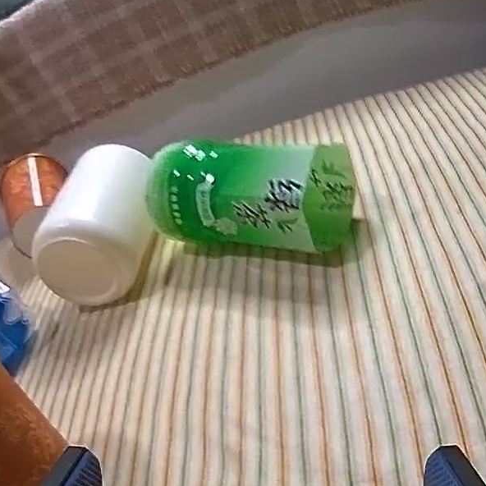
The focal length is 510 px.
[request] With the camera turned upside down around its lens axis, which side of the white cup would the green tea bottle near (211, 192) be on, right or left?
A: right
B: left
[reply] B: left
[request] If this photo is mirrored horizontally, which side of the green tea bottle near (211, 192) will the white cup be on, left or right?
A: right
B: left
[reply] A: right
